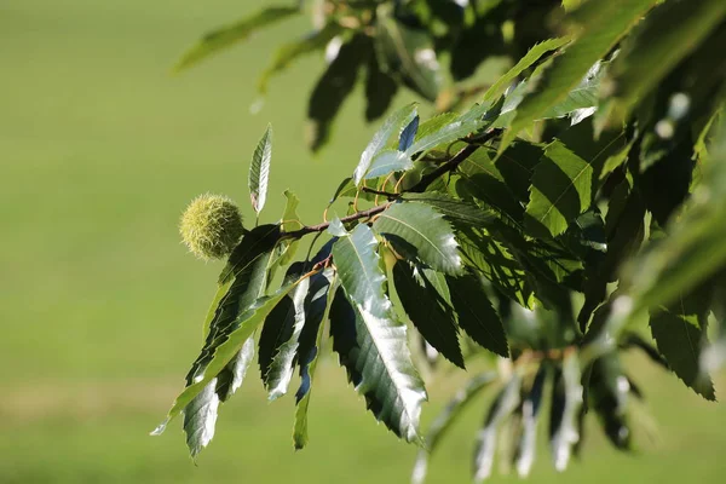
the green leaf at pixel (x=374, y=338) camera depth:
1.10 m
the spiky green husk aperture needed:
0.05 m
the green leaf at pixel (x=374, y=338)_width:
0.05 m
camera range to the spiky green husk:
1.22 m
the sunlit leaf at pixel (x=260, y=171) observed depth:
1.24 m
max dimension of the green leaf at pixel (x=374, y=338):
0.15 m
